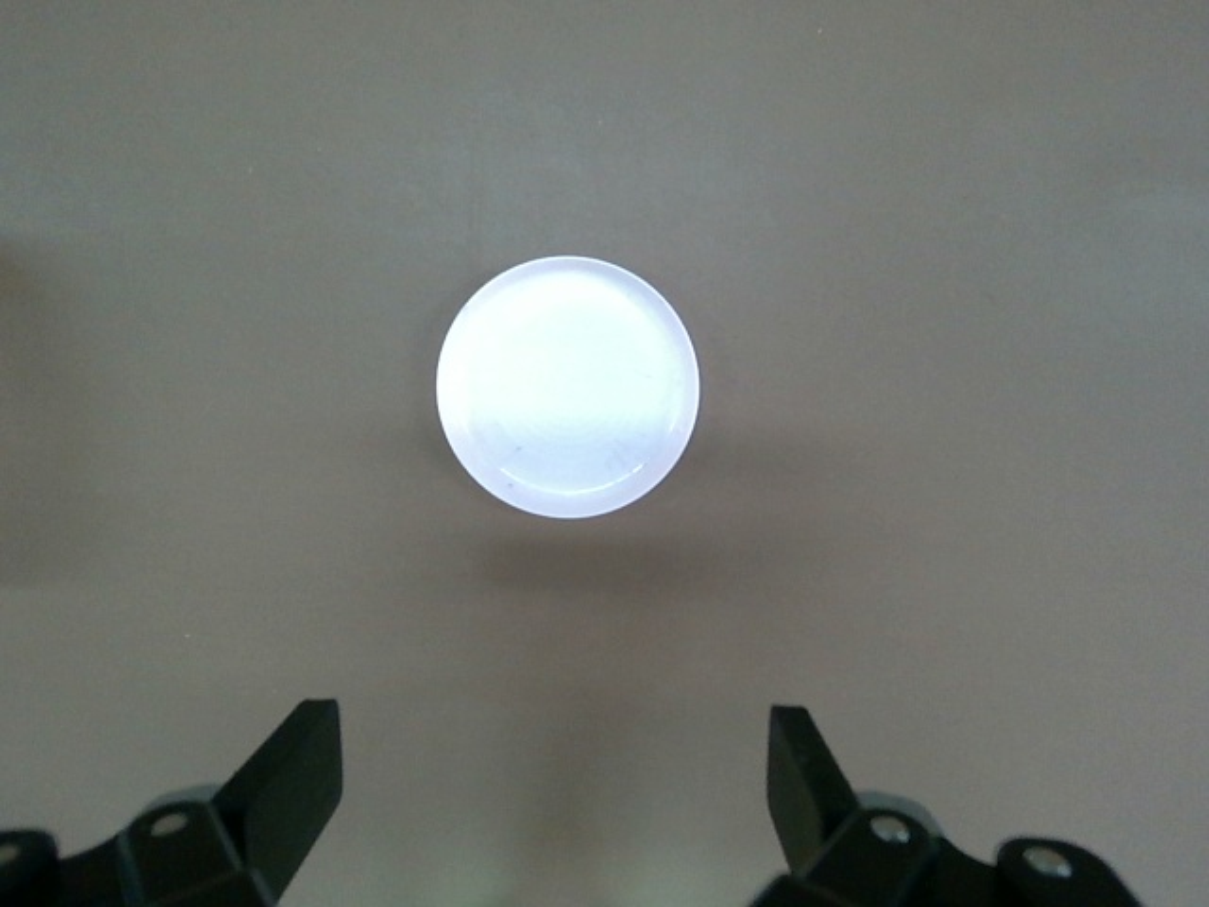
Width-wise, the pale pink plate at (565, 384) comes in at 0.183 metres.
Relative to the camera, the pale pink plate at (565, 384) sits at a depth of 0.518 metres.
